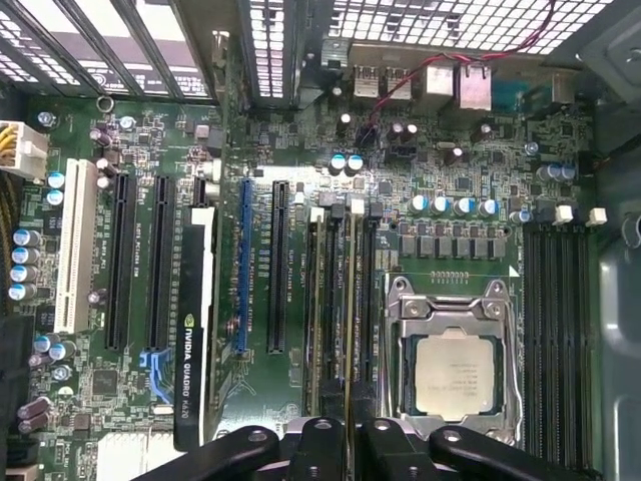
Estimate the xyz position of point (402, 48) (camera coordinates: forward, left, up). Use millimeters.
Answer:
(192, -41, 96)

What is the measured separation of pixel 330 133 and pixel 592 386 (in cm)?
20.6

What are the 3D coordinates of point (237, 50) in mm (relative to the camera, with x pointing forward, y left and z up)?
(159, 33, 79)

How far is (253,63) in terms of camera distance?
17.5 cm

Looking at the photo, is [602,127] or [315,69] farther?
[602,127]

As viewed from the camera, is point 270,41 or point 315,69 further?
point 315,69

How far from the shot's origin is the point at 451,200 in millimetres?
226

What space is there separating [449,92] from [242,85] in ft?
0.341

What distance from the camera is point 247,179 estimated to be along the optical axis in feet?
0.689

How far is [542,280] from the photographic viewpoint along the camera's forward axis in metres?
0.227

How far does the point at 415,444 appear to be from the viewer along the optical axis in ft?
0.338

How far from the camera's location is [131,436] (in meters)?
0.196

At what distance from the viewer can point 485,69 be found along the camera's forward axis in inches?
7.95

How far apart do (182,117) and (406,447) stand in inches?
7.66

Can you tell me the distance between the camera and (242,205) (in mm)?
202

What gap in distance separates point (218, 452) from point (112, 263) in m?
0.139

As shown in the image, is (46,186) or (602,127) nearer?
(46,186)

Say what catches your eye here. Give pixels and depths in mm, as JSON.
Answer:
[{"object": "silver CPU socket", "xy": [457, 373], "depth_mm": 212}]
